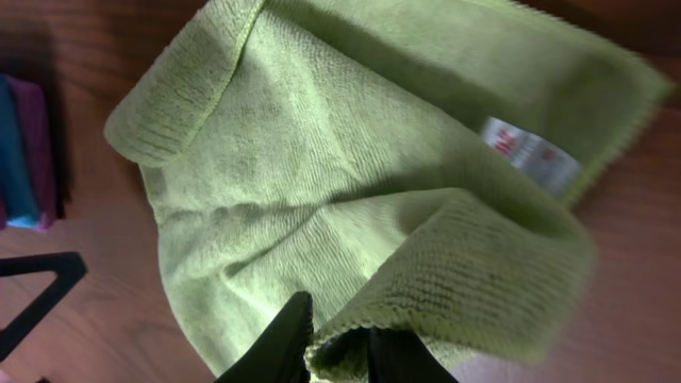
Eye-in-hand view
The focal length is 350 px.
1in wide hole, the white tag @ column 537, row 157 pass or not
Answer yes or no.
yes
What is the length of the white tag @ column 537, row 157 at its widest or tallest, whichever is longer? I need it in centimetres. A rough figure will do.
approx. 4cm
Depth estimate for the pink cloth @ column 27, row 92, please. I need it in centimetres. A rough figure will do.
approx. 28cm
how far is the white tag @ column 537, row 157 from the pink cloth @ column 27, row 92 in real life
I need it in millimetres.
approx. 370mm
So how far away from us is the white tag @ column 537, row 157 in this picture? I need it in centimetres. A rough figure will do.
approx. 13cm
